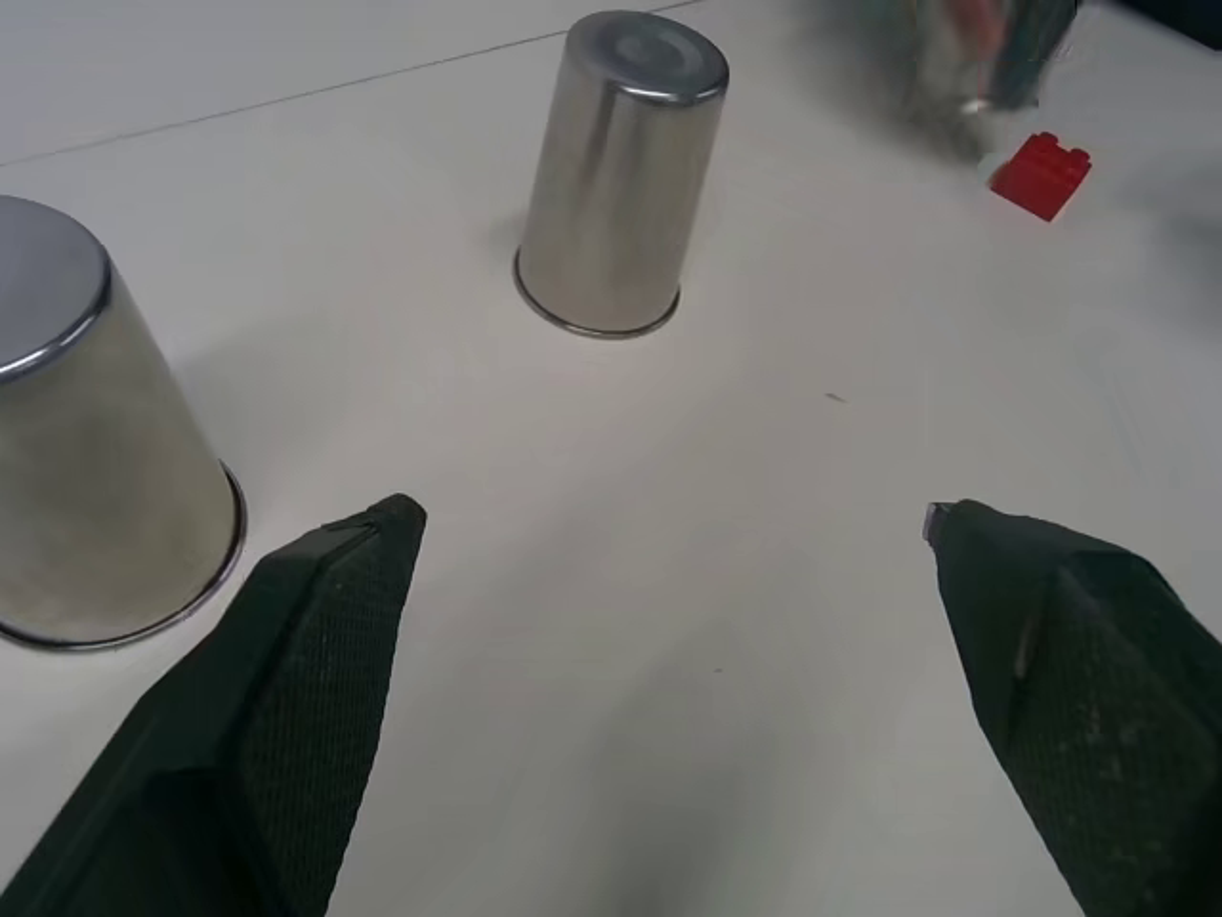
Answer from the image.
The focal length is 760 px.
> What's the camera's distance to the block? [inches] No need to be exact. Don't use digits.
fourteen inches
